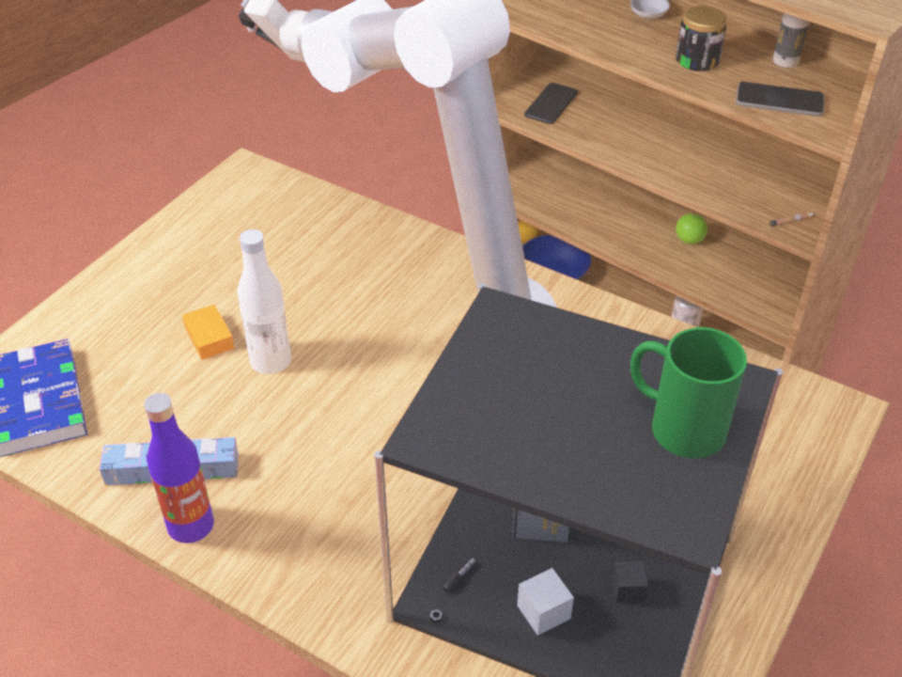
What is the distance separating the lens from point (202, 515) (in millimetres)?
1394

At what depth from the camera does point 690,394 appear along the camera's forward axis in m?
1.057

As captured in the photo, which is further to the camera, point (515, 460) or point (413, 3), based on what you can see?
point (413, 3)

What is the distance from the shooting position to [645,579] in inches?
52.15

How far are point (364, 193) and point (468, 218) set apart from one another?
207.0cm

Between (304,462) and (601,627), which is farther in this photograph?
(304,462)

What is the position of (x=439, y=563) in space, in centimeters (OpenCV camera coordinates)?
(-1.4, 27.6, 138.0)

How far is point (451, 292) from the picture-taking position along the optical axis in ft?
5.732

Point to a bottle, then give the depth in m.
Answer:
(262, 308), 1.533 m

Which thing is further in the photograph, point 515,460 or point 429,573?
point 429,573

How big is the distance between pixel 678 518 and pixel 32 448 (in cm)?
90.7

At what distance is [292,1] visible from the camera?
4310 mm

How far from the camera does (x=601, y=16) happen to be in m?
2.330

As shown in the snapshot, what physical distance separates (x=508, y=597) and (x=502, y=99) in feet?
4.789

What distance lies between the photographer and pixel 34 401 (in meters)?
1.547

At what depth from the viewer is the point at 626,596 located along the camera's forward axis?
1333 millimetres

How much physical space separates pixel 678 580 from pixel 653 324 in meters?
0.459

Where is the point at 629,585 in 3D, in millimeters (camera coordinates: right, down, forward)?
(210, 289, 1319)
